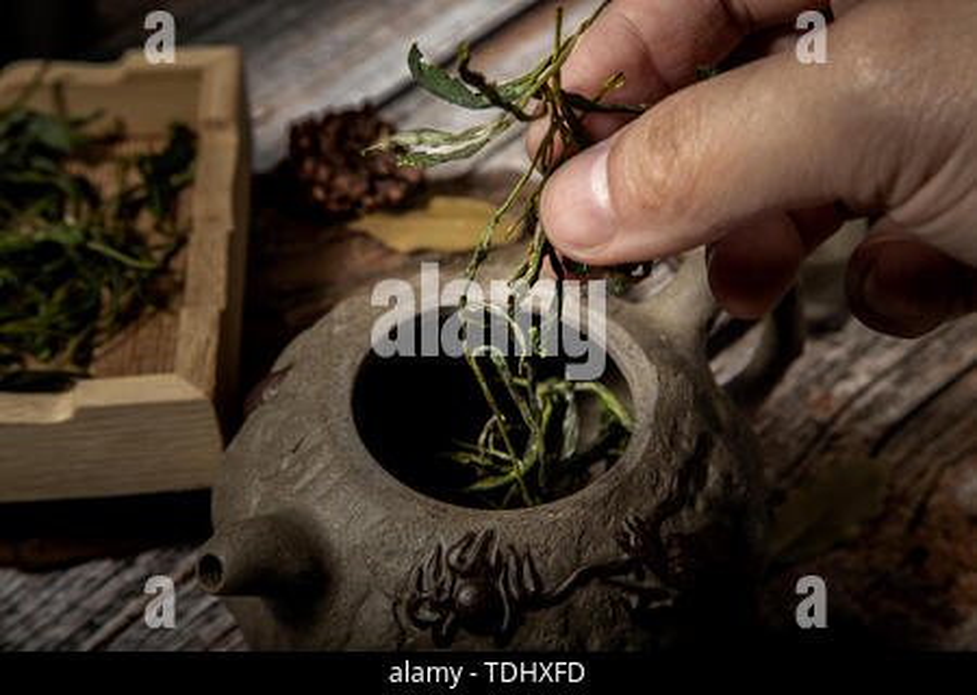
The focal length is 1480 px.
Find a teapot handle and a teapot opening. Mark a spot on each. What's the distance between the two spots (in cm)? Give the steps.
Teapot handle: pixel (700, 316), depth ≈ 31.6 cm
Teapot opening: pixel (457, 415), depth ≈ 34.0 cm
Offset in the image plane ≈ 5.7 cm
Depth offset = 34.0 - 31.6 = 2.4 cm
Distance = sqrt(offset in the image plane^2 + depth offset^2) = sqrt(5.7^2 + 2.4^2) = 6.2 cm
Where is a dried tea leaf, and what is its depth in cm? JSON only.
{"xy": [430, 224], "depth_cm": 42.0}
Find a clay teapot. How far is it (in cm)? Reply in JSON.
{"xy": [480, 563], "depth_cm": 27.9}
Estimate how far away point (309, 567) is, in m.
0.282
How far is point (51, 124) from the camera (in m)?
0.429
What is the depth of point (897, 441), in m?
0.389
